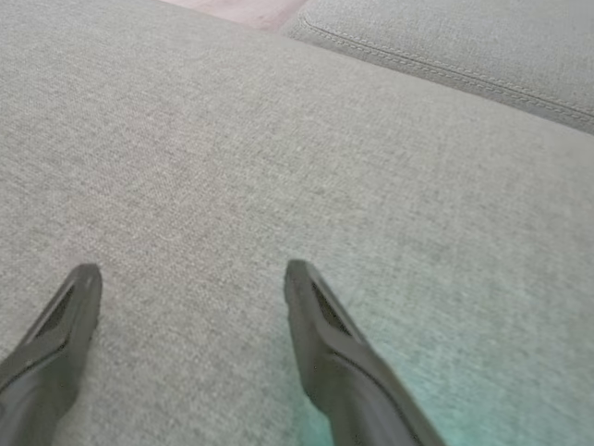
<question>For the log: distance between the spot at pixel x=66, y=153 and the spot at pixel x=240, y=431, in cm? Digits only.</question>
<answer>10.1</answer>
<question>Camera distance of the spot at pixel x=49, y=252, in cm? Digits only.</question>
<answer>10.5</answer>
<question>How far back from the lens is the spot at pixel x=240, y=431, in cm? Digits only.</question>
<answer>8.7</answer>
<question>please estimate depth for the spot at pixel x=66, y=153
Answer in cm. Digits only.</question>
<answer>13.4</answer>
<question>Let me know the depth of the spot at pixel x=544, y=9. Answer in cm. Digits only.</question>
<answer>49.4</answer>
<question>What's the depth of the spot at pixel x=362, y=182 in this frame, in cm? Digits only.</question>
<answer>15.9</answer>
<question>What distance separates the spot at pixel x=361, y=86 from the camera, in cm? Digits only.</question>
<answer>23.4</answer>
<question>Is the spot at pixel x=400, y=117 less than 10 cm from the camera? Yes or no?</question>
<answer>no</answer>
